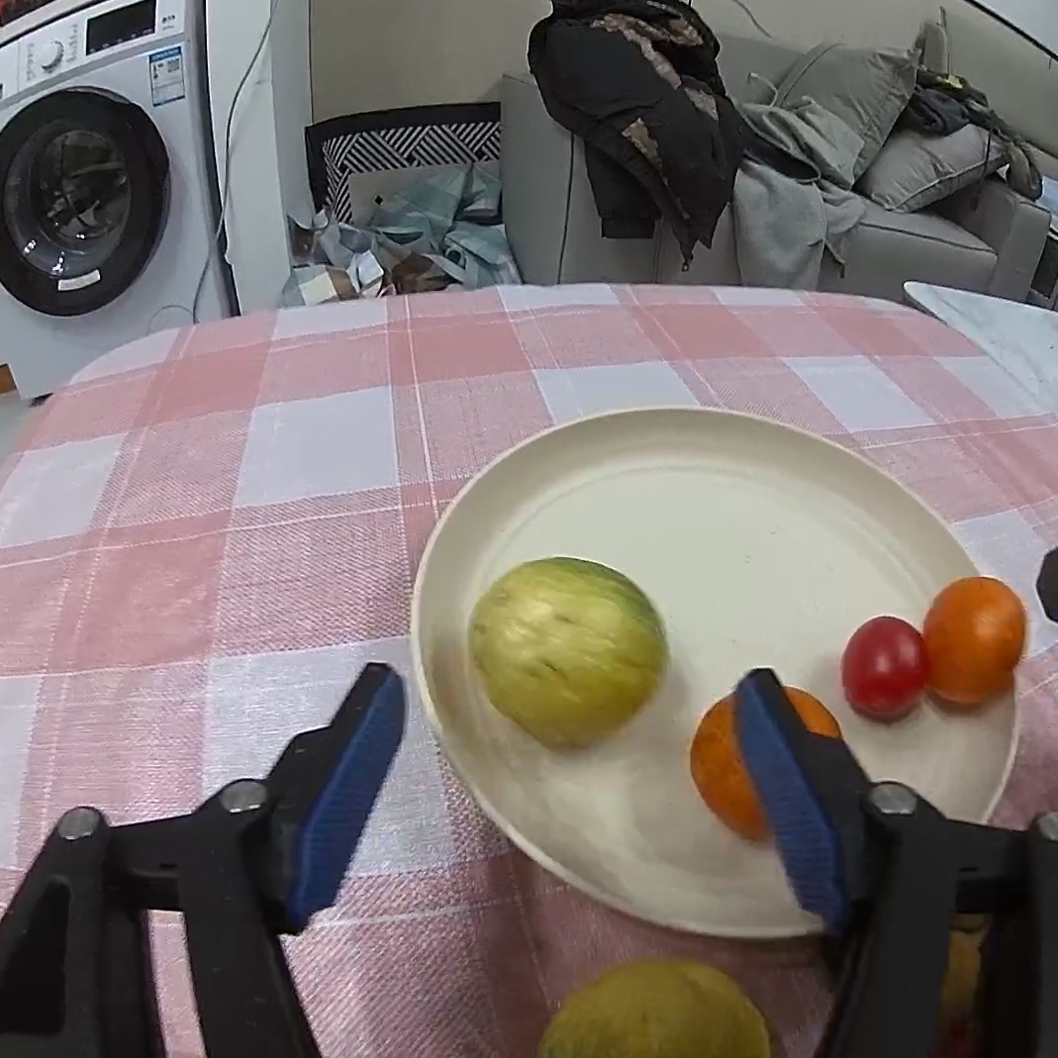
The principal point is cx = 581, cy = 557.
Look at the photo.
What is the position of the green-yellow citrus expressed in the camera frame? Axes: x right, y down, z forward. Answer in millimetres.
(0, 32, 138)

